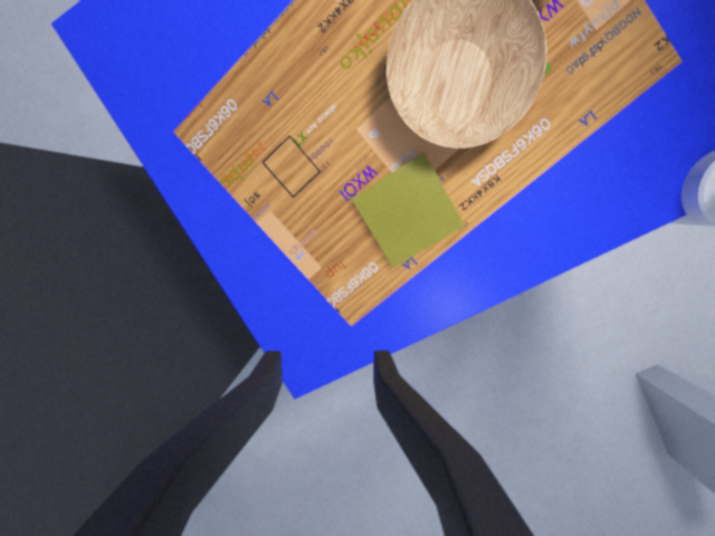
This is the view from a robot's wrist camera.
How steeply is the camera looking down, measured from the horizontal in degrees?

78

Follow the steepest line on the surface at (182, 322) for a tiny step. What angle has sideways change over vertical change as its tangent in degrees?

0

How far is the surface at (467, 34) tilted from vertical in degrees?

54

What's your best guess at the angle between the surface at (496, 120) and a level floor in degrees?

43

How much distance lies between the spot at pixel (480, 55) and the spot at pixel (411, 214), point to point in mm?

186

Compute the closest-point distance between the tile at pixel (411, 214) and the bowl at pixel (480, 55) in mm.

24

